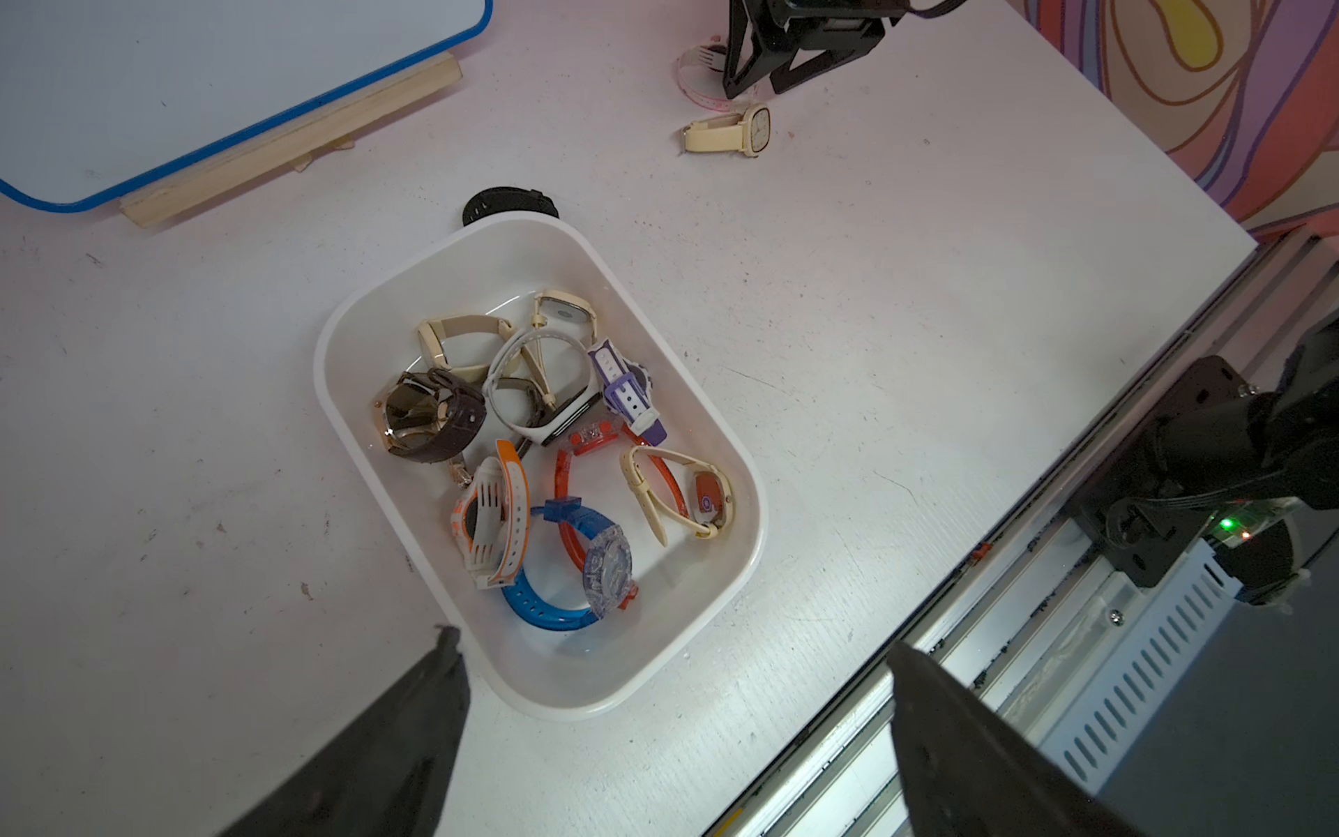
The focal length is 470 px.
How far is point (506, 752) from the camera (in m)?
0.260
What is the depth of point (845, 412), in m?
0.338
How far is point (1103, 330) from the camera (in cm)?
38.4
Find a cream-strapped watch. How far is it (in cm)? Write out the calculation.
Location: (741, 132)
Edge pixels: (683, 130), (770, 130)
Apparent size = 770 - 683 = 87 px
Actual size ≈ 7.2 cm
Distance = focal length · actual size / apparent size = 470 · 7.2 / 87 = 38.9 cm
